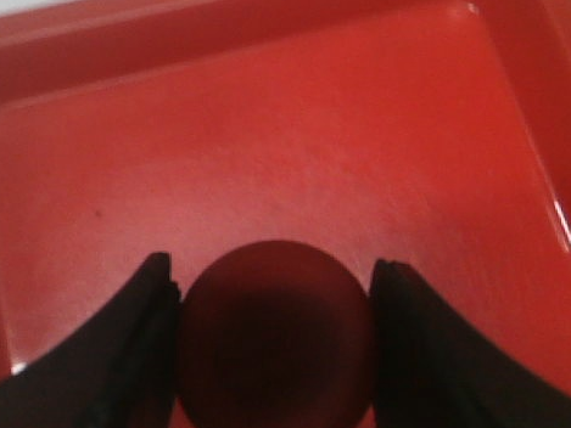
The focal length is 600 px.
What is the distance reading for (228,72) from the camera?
0.807 ft

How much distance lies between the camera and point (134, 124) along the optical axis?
0.238 meters

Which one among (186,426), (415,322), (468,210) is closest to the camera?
(415,322)

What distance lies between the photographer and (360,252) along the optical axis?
0.767 feet

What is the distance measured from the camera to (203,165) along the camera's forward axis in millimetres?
237

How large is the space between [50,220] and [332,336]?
155mm

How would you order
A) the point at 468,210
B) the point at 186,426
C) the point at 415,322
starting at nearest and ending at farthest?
the point at 415,322, the point at 186,426, the point at 468,210

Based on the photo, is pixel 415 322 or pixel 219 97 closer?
pixel 415 322

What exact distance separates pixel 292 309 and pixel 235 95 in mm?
153

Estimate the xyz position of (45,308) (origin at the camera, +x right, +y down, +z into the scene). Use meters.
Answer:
(-0.087, 0.034, 0.221)

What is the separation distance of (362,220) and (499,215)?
55 mm

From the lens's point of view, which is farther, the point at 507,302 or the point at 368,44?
the point at 368,44

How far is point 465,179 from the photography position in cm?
24.3

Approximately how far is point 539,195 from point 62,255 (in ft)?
0.617

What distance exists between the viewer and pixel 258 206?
0.235 meters

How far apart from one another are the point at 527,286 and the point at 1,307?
0.644ft

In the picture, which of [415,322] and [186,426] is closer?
[415,322]

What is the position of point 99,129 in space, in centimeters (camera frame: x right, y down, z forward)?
(-7.4, -3.4, 23.7)

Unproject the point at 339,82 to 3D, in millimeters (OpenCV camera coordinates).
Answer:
(23, -56, 249)

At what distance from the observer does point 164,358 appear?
0.103 meters

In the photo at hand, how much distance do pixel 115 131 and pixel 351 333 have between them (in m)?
0.160

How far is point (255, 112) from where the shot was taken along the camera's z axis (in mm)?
244

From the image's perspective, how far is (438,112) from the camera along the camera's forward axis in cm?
24.9
